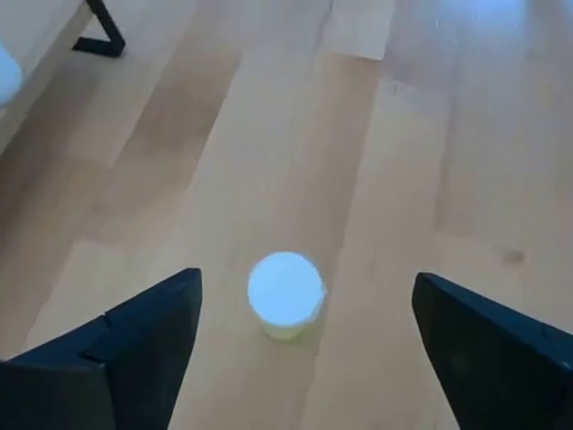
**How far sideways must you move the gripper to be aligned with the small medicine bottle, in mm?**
left by 5mm

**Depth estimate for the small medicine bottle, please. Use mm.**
136mm

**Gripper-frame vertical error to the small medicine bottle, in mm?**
down by 15mm

